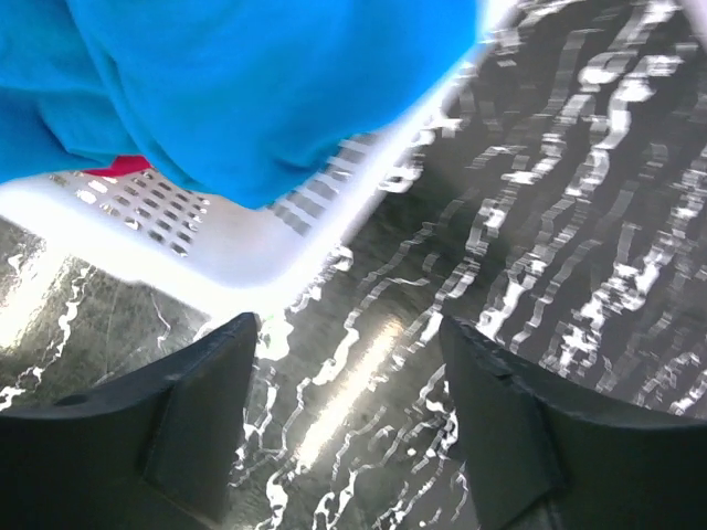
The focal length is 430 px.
Input: Between the spot at pixel (308, 77) and the spot at pixel (322, 346), which is further from where the shot was taken?
(a) the spot at pixel (322, 346)
(b) the spot at pixel (308, 77)
Output: a
Input: From where this photo was taken, how far away is the spot at pixel (98, 480)?
(a) 28.7 centimeters
(b) 5.9 centimeters
(c) 10.0 centimeters
(d) 16.9 centimeters
Output: b
Input: What is the direct line distance between the spot at pixel (98, 480) and the spot at pixel (259, 112)?
(a) 26.2 centimeters
(b) 15.6 centimeters
Output: b
Input: How far off is the spot at pixel (319, 445) from whoever took this picture?
(a) 70.9 centimeters
(b) 142.7 centimeters
(c) 35.2 centimeters
Output: c
